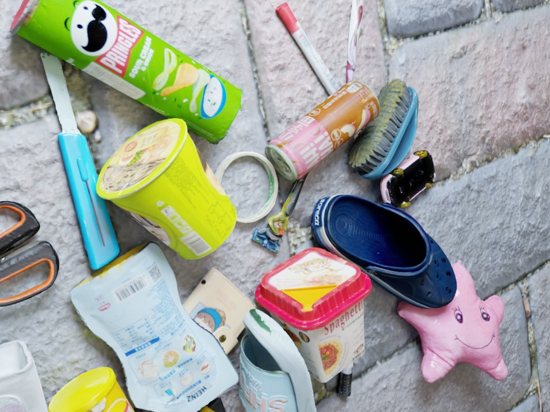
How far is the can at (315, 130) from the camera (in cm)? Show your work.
Edge pixels: (274, 167), (373, 91)
Real size across the line of sight ≈ 15.4 cm
Size in pixels = √((373 − 274)² + (167 − 91)²) = 125 px
Focal length ≈ 580 px
Depth = focal length × real size / size in pixels = 580 × 15.4 / 125 = 71.5 cm
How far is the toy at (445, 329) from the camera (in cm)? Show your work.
Edge pixels: (452, 264), (452, 368)
Real size across the line of sight ≈ 15.4 cm
Size in pixels = 368 − 264 = 104 px
Depth = focal length × real size / size in pixels = 580 × 15.4 / 104 = 85.9 cm
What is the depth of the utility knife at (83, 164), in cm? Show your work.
Edge pixels: (48, 53), (105, 264)
Real size across the line of sight ≈ 22.3 cm
Size in pixels = √((105 − 48)² + (264 − 53)²) = 219 px
Depth = focal length × real size / size in pixels = 580 × 22.3 / 219 = 59.1 cm
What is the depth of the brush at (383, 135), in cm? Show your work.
Edge pixels: (412, 87), (364, 178)
Real size across the line of sight ≈ 13.8 cm
Size in pixels = √((412 − 364)² + (178 − 87)²) = 103 px
Depth = focal length × real size / size in pixels = 580 × 13.8 / 103 = 77.7 cm
